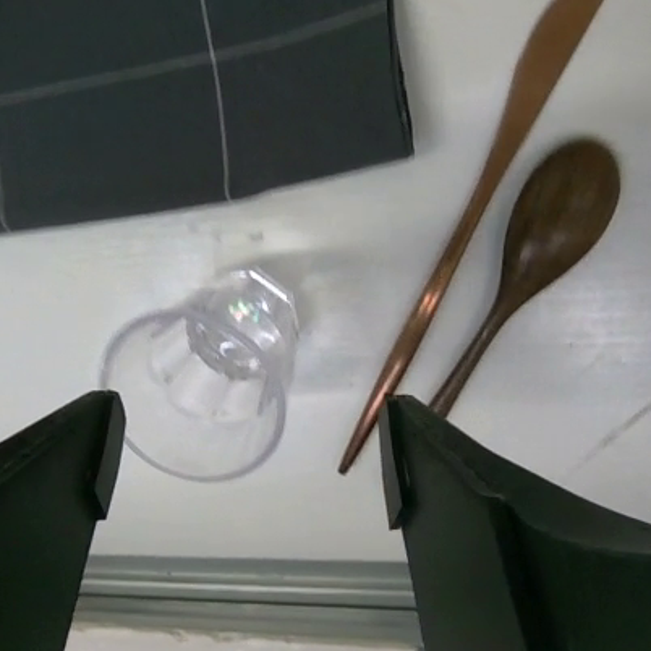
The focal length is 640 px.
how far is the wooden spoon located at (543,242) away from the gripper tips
approximately 13.2 centimeters
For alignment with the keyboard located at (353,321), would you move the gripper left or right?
not in the image
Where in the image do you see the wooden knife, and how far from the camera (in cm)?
(486,185), 22.6 centimeters
